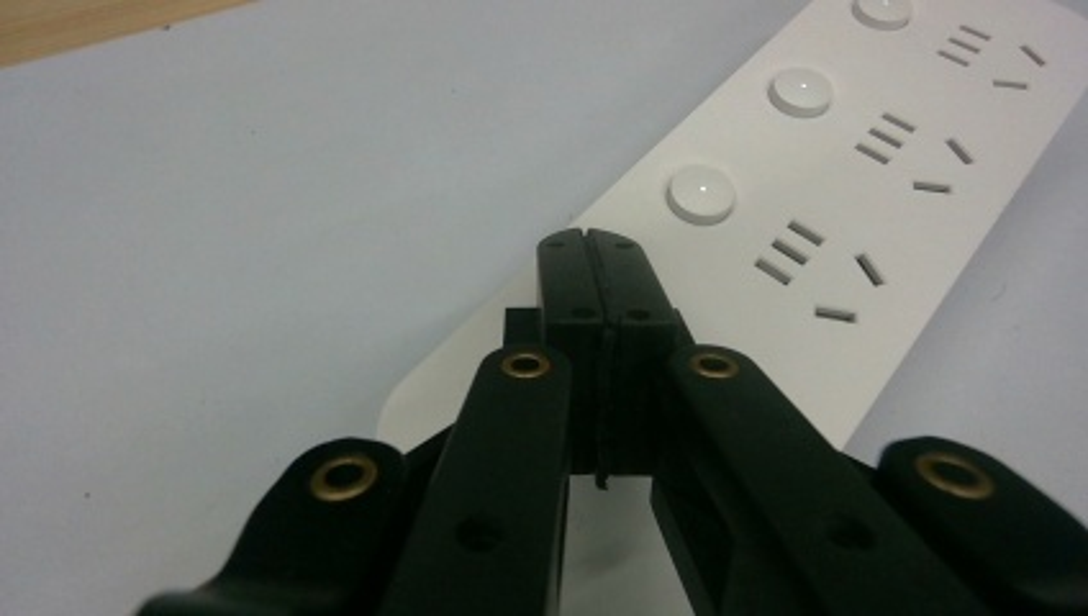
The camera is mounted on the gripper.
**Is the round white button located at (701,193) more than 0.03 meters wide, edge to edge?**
No

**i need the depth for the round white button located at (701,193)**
Looks like 12.1 centimeters.

